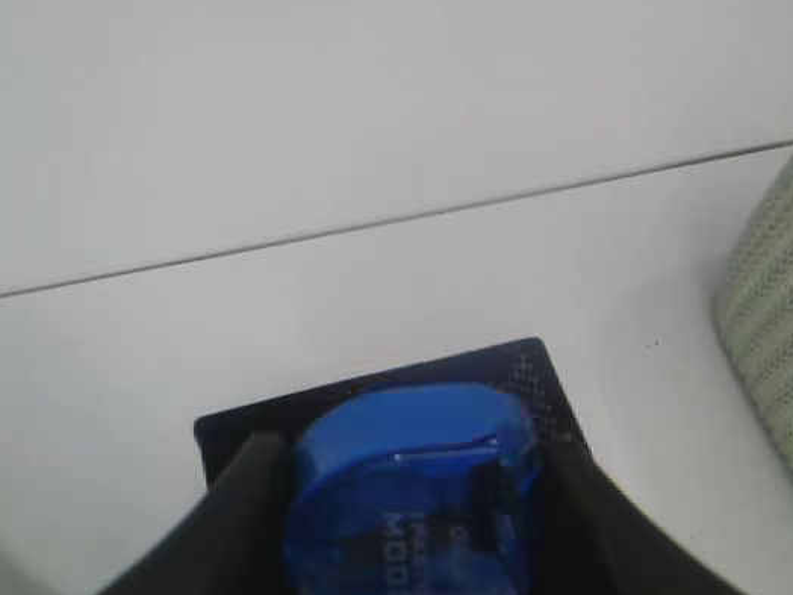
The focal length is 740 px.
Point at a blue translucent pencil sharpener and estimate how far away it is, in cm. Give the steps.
Position in the image: (407, 526)
Opposite edges: (293, 499), (530, 516)
Size in pixels = sqrt((530 - 293)^2 + (516 - 499)^2) = 238 px
Physical size: about 3.3 cm
Distance = focal length * physical size / size in pixels = 740 * 3.3 / 238 = 10.3 cm
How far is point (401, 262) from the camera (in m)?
0.278
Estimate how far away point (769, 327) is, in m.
0.249
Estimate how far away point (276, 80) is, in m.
0.311
